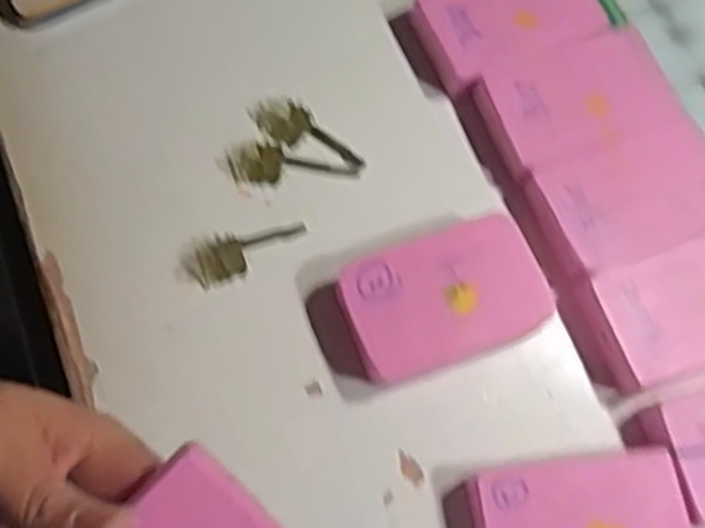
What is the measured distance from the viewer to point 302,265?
348 millimetres

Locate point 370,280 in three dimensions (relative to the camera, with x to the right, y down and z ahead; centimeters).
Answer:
(0.6, 0.6, 32.7)

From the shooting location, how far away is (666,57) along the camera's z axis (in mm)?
378

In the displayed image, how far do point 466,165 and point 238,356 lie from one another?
12.2cm

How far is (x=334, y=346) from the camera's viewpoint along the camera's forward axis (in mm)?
339

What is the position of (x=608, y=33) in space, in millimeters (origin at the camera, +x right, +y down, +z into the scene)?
(104, -95, 370)

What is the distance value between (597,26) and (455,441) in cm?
18.0

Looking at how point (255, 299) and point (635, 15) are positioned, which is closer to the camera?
point (255, 299)

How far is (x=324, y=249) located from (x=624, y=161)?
12.0 cm

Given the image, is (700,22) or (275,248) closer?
(275,248)

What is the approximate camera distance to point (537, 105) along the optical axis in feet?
1.167

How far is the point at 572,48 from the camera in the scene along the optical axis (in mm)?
366

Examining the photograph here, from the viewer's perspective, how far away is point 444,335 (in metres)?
0.327

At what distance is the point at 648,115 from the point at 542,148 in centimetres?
4.4

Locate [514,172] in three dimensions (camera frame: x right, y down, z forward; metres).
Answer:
(0.063, -0.036, 0.354)

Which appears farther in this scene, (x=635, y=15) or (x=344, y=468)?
(x=635, y=15)

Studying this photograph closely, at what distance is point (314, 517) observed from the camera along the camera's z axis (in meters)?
0.325

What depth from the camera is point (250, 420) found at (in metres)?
0.335

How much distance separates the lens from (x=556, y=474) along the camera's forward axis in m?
0.317

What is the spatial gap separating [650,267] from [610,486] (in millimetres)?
82

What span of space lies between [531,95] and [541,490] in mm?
150
